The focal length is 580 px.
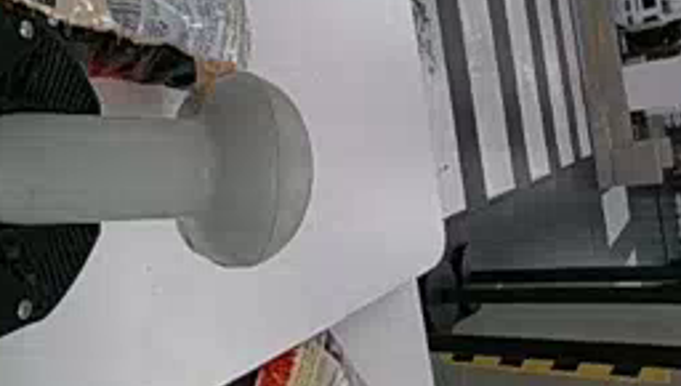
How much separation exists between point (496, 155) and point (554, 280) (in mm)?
984

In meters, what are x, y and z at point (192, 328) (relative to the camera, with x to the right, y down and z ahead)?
(-0.087, 0.080, 0.336)

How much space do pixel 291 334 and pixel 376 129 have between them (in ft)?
0.721

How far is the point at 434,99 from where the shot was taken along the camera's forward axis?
270.5cm

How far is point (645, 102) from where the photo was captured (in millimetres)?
7995

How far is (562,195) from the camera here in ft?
15.672

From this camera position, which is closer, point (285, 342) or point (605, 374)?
point (285, 342)

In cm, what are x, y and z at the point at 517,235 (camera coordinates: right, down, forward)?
(104.0, 25.0, 359.0)

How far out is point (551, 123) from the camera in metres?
4.664

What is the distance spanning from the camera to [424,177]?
63.1cm

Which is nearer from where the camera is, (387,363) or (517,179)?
(387,363)

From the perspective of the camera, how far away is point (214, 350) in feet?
1.141

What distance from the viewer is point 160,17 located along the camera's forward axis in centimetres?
27.0

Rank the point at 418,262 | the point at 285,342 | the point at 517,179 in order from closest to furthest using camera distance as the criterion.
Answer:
1. the point at 285,342
2. the point at 418,262
3. the point at 517,179

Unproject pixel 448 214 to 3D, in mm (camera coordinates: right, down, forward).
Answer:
(478, 94, 2695)

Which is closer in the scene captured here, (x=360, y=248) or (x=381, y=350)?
(x=360, y=248)

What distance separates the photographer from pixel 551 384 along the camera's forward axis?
7.546ft

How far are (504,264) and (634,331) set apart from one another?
96.3 centimetres

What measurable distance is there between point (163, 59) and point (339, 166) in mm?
226

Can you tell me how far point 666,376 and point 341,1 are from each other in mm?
2003

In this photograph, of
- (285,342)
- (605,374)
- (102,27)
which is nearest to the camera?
(102,27)

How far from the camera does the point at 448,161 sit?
2760mm

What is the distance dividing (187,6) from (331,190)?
0.721ft
